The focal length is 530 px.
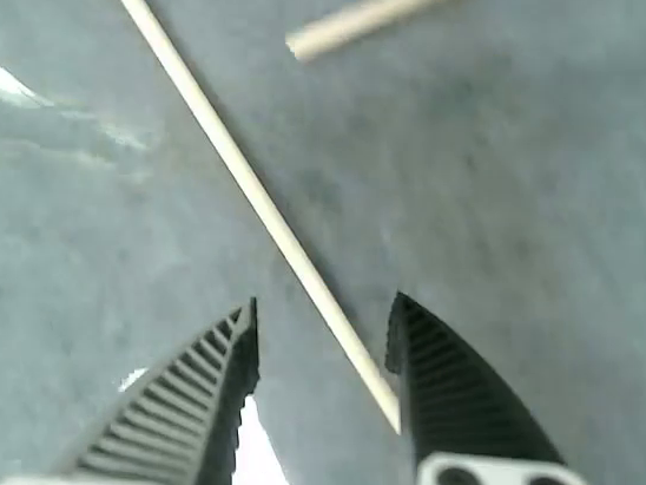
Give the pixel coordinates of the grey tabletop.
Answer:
(540,179)

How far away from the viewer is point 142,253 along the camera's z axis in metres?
0.159

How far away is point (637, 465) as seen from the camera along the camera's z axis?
17.2cm

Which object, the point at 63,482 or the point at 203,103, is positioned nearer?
the point at 63,482

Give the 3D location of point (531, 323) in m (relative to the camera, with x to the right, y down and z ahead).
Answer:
(0.062, 0.024, 0.164)

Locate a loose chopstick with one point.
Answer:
(235, 161)

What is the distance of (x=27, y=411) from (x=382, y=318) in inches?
4.59

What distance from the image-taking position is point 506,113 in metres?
0.153

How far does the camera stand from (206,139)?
154 millimetres

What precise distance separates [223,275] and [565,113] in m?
0.109

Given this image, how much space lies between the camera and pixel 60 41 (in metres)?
0.149

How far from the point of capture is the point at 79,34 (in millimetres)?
148

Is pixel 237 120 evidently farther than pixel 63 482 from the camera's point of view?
Yes

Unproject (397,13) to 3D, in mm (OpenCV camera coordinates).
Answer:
(21, -64, 148)

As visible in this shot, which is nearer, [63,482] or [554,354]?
[63,482]

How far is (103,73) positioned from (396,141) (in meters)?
0.087

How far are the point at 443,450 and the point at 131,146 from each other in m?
0.120

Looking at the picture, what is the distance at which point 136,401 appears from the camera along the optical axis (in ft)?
0.305

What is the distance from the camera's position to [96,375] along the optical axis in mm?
167
